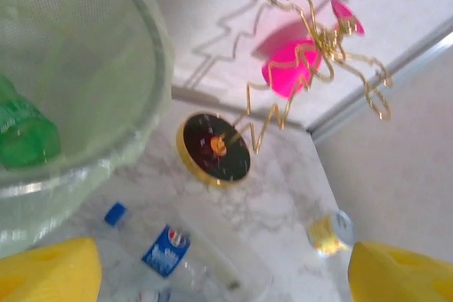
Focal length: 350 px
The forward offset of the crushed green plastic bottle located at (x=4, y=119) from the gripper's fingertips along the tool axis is 0.231 metres.
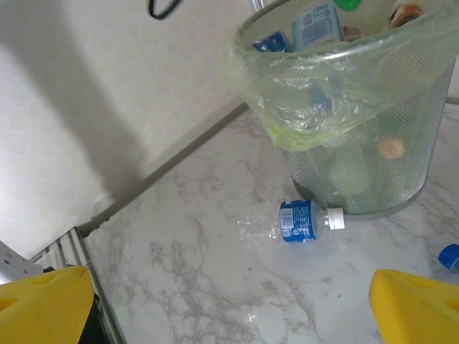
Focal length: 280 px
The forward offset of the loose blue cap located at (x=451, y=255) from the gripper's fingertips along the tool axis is 0.189 metres.
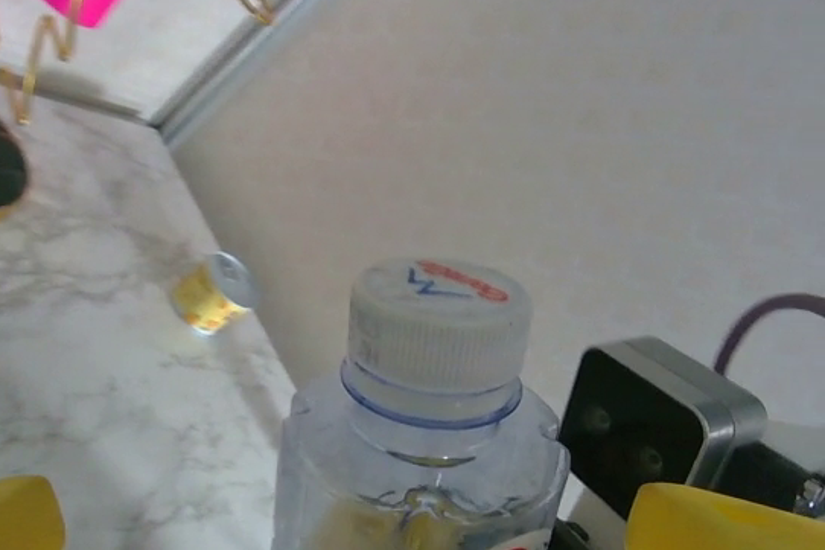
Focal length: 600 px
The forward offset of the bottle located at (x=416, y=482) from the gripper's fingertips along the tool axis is 0.012 metres.
